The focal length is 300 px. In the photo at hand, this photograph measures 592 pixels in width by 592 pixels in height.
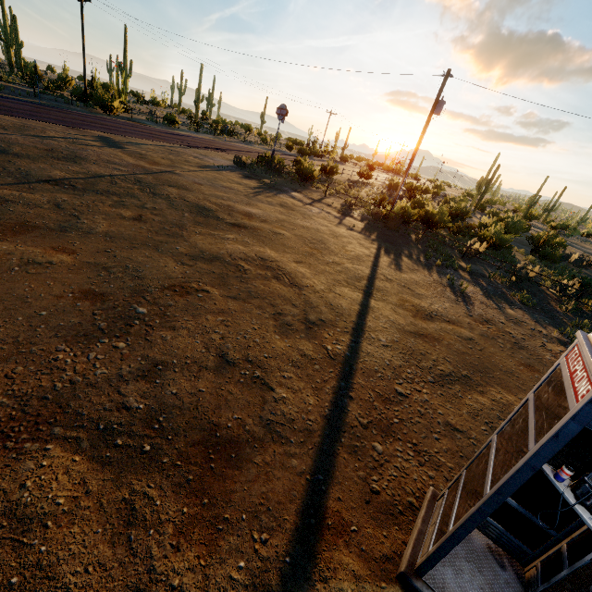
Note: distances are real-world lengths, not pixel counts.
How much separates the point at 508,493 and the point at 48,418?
4544 millimetres

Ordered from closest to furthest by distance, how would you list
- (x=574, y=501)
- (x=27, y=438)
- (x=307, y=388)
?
1. (x=574, y=501)
2. (x=27, y=438)
3. (x=307, y=388)

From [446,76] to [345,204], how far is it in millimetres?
8566

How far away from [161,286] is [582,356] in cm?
640

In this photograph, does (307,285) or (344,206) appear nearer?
(307,285)

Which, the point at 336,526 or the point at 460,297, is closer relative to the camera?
the point at 336,526

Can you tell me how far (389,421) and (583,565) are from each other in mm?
2498

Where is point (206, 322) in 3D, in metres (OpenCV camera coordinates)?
(-1.68, 0.50, 5.57)

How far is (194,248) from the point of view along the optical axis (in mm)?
8125

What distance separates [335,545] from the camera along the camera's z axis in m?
3.03

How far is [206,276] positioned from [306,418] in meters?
4.24

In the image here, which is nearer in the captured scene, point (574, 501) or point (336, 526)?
point (574, 501)

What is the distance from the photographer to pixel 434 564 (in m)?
2.73

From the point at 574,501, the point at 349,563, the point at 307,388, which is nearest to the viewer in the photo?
the point at 574,501

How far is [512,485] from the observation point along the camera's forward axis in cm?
217

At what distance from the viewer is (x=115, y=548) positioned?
2574 mm

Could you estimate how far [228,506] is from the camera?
10.1ft

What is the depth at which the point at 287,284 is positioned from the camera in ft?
25.6

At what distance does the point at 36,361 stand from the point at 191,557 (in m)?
3.21

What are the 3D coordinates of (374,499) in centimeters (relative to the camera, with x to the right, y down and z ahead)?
(94, 245, 357)

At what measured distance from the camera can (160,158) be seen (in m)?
16.5

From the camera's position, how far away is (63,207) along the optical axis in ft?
26.7

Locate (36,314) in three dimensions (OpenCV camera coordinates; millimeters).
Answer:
(-4099, 285, 4676)
